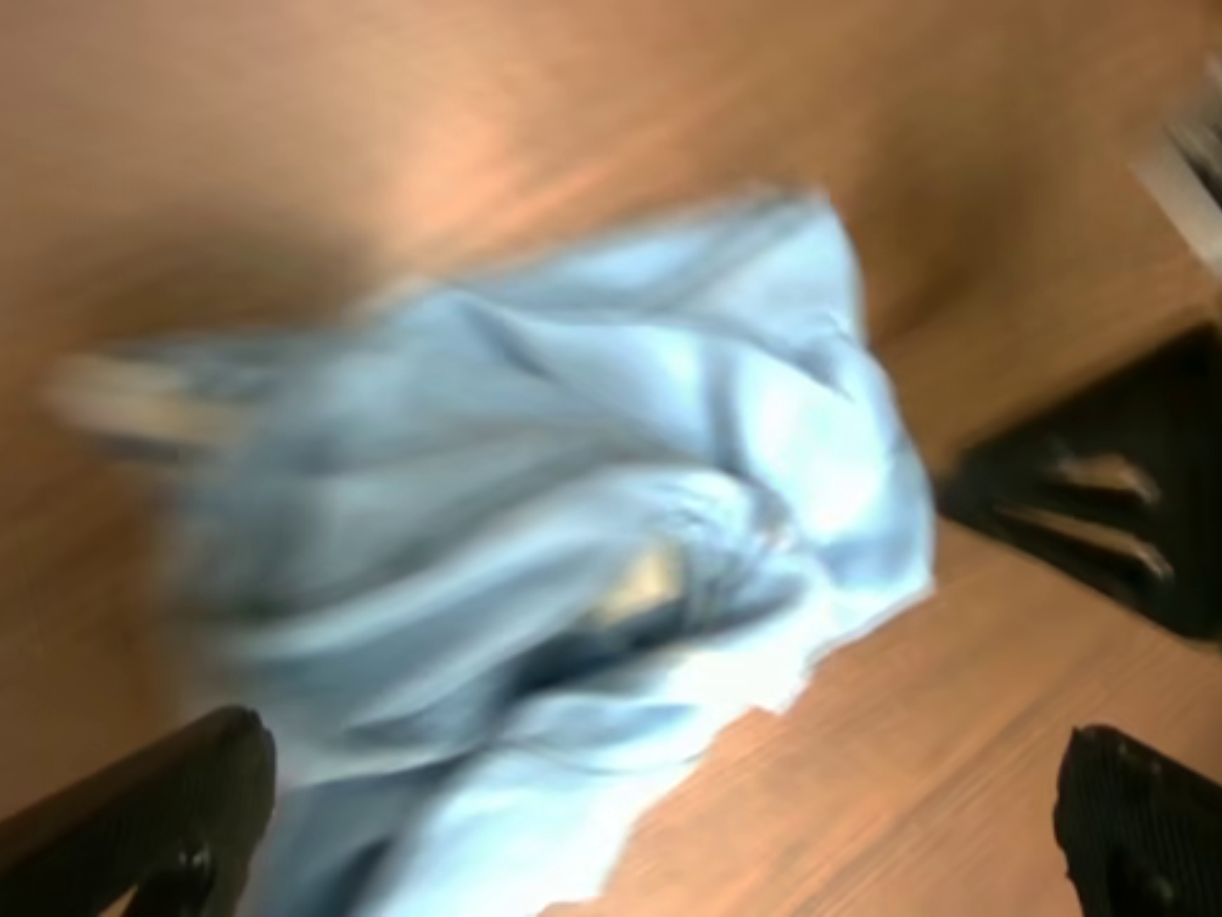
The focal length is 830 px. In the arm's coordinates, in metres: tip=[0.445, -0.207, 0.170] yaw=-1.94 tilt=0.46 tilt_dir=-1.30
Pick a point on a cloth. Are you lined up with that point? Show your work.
Cloth: at (551, 513)
Spot straight below the gripper: (467, 487)
Gap right in the picture ≈ 0.023 m
Gap up in the picture ≈ -0.008 m
Picture right, in the arm's axes = (cos(yaw), sin(yaw)) = (cos(-1.94), sin(-1.94)) = (-0.361, -0.933)
Picture up, in the arm's axes = (-sin(yaw), cos(yaw)) = (0.933, -0.361)
Move = gap right * picture right + gap up * picture up = 0.023 * (-0.361, -0.933) + (-0.008) * (0.933, -0.361) = (-0.016, -0.019) m
Target = tip + move = (0.445, -0.207) + (-0.016, -0.019) = (0.429, -0.226) m
Length of the move = sqrt((-0.016)^2 + (-0.019)^2) = 0.025 m
Lined up (within 0.02 m)? 0.025 >= 0.02, so no
